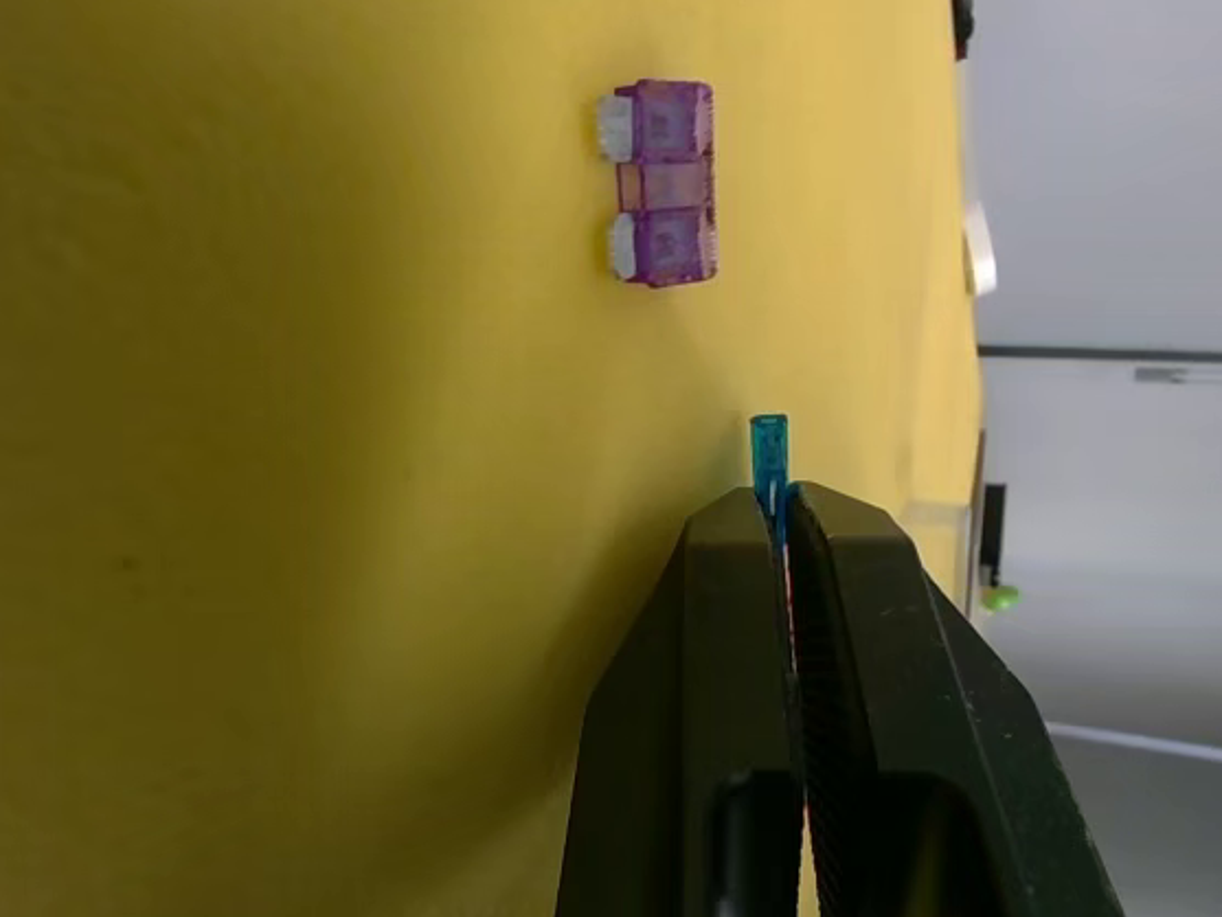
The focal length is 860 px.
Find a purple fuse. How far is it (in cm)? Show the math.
Position in the image: (657, 121)
Edges: (654, 79), (661, 285)
Size in pixels = √((661 − 654)² + (285 − 79)²) = 206 px
True size ≈ 2.0 cm
Distance from the camera = focal length × true size / size in pixels = 860 × 2.0 / 206 = 8.3 cm
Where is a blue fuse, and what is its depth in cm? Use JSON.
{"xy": [768, 428], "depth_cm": 10.9}
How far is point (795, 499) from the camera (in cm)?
10.0
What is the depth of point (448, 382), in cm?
6.3
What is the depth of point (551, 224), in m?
0.07
